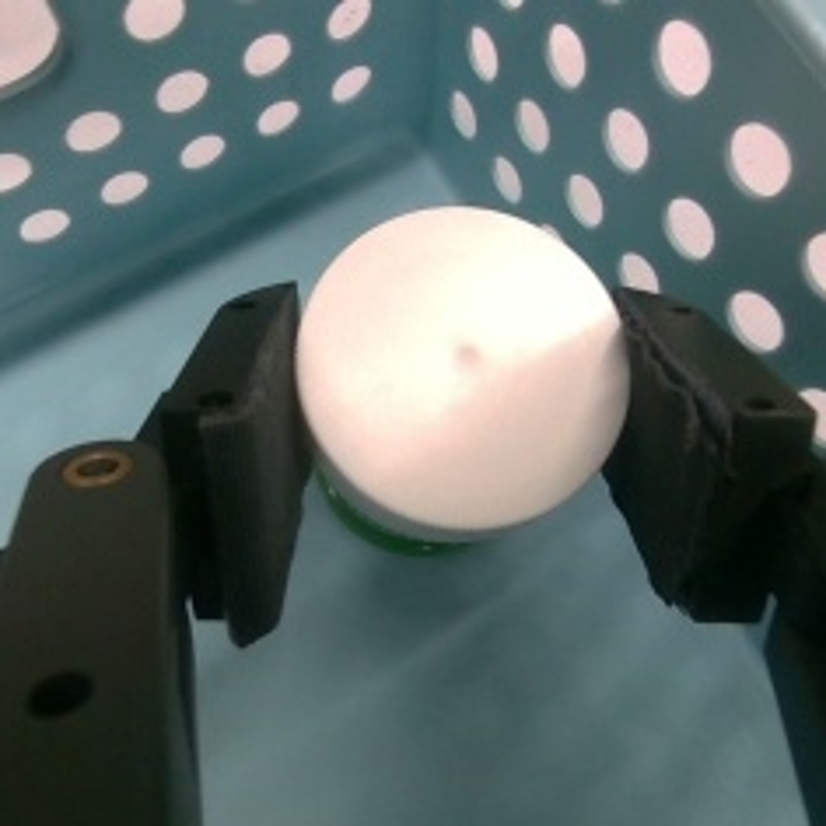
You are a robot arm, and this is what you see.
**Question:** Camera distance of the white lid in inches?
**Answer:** Approximately 3.3 in.

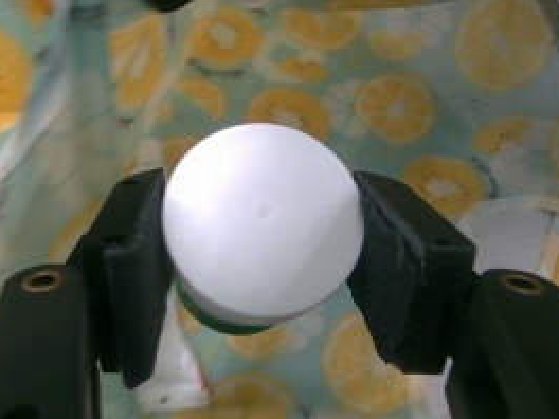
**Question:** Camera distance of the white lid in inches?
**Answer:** Approximately 3.3 in.

